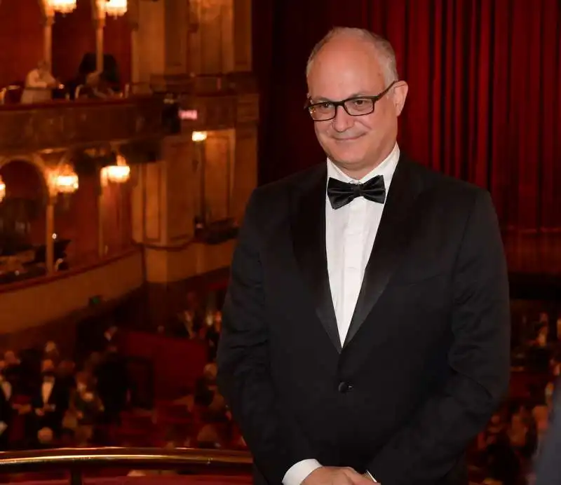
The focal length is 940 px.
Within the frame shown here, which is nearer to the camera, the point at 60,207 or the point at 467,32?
the point at 60,207

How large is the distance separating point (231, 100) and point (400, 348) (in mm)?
10821

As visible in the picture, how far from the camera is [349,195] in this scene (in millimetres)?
1866

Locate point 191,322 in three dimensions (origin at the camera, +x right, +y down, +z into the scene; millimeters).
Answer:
(-931, 843, 9844)

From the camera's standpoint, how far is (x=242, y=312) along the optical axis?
1.91 metres

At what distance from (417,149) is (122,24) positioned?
179 inches

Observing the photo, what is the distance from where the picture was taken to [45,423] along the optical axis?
6684 mm

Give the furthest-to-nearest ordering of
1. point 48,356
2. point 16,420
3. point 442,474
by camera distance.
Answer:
point 48,356, point 16,420, point 442,474

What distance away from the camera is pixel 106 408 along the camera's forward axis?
727 centimetres

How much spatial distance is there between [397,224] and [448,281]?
15 cm

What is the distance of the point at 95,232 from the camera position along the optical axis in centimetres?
1197

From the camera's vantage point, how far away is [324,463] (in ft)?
6.12

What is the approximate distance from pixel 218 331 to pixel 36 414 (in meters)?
2.74

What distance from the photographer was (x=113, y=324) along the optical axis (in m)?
10.9

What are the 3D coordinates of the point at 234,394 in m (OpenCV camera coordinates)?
(-0.09, 0.30, 1.87)

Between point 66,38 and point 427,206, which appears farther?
point 66,38

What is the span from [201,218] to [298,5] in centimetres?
327

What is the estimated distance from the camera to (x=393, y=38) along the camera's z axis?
526 inches

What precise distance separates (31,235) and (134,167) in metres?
1.53

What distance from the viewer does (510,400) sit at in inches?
253

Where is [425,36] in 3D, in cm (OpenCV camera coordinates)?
(207, -294, 1338)

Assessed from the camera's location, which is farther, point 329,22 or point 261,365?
point 329,22

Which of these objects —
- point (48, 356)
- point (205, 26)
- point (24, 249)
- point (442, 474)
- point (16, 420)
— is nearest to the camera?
point (442, 474)
